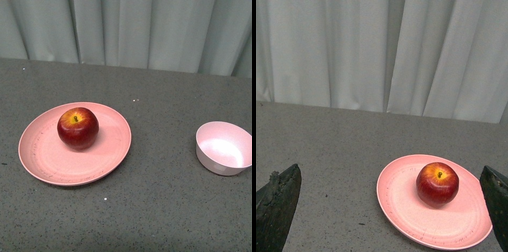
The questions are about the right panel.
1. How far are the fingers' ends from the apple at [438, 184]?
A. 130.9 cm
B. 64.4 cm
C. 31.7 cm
C
